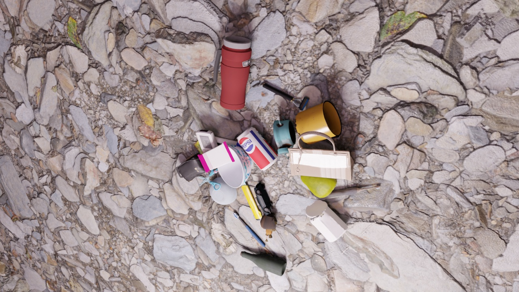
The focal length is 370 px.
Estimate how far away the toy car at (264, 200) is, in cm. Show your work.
Endpoints: (257, 183), (270, 214)
Physical size ~ 11.2 cm
Size in pixels = sqrt((270 - 257)**2 + (214 - 183)**2) = 34 px
Depth = focal length * physical size / size in pixels = 370 * 11.2 / 34 = 121.9 cm
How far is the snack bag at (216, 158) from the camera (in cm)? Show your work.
Endpoints: (201, 164), (230, 150)
Physical size ~ 10.3 cm
Size in pixels = sqrt((230 - 201)**2 + (164 - 150)**2) = 32 px
Depth = focal length * physical size / size in pixels = 370 * 10.3 / 32 = 119.1 cm
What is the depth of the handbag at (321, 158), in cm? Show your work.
Endpoints: (289, 158), (351, 158)
Physical size ~ 17.1 cm
Size in pixels = 351 - 289 = 62 px
Depth = focal length * physical size / size in pixels = 370 * 17.1 / 62 = 102.0 cm
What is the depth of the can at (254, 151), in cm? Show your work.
Endpoints: (243, 132), (271, 165)
Physical size ~ 13.7 cm
Size in pixels = sqrt((271 - 243)**2 + (165 - 132)**2) = 43 px
Depth = focal length * physical size / size in pixels = 370 * 13.7 / 43 = 117.9 cm
